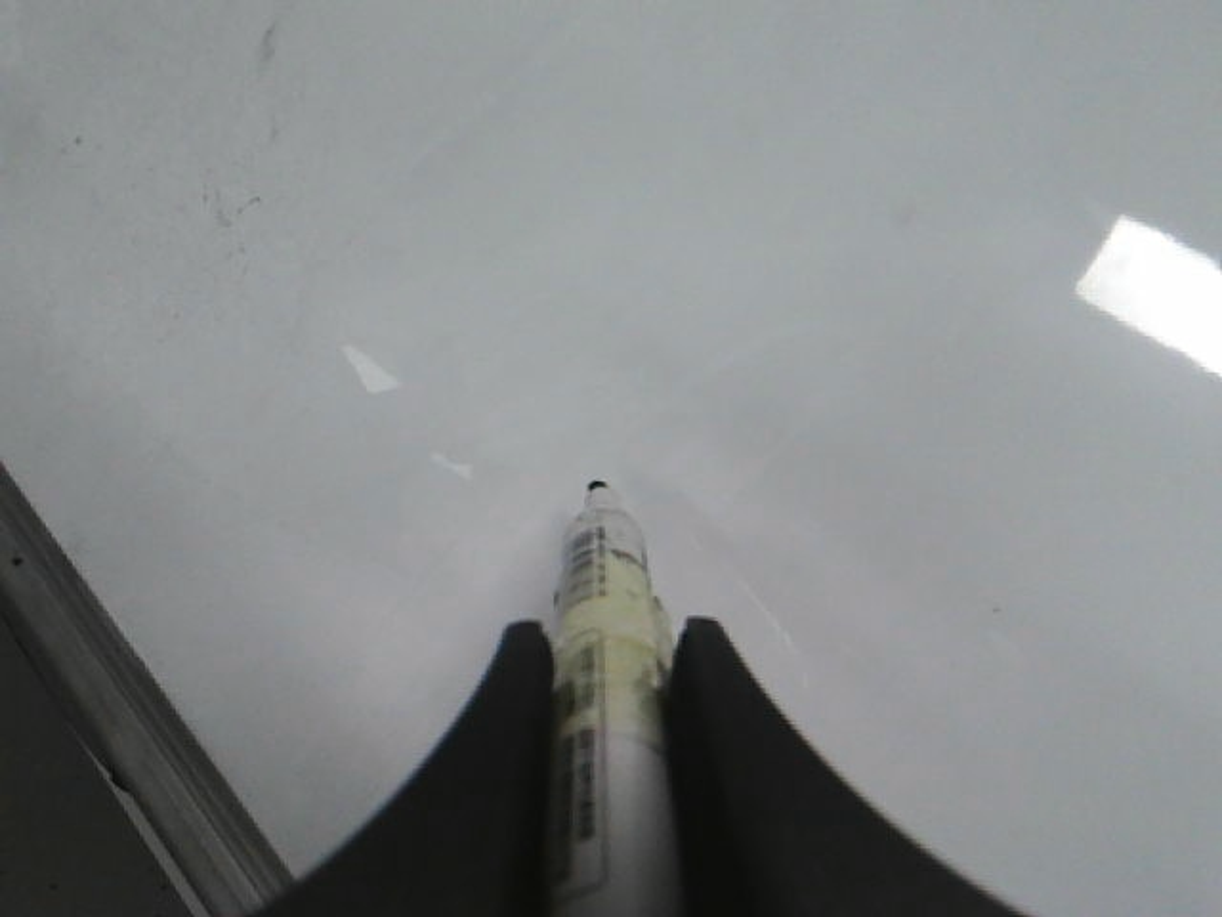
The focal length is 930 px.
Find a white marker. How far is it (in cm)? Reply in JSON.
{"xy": [613, 860], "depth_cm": 8.2}
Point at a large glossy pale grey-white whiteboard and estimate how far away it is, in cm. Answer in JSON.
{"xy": [371, 276], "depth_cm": 25.9}
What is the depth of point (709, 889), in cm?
8.0
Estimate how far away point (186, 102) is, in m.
0.29
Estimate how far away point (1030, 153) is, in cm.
21.2
